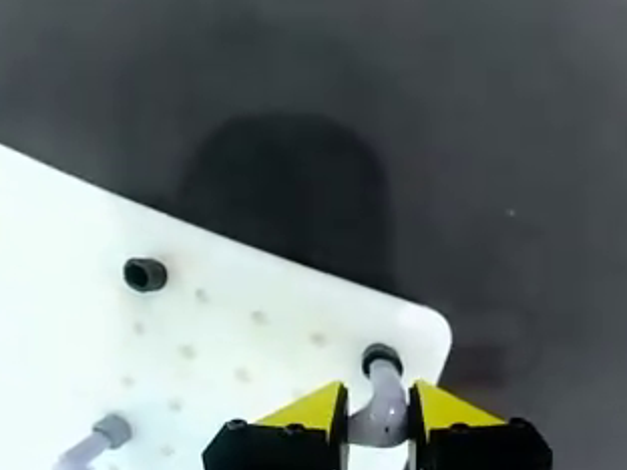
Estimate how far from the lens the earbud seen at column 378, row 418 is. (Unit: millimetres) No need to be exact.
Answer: 91 millimetres.
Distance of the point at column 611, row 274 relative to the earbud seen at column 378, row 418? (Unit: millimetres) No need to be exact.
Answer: 101 millimetres.
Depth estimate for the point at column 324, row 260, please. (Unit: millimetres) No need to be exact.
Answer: 135 millimetres.
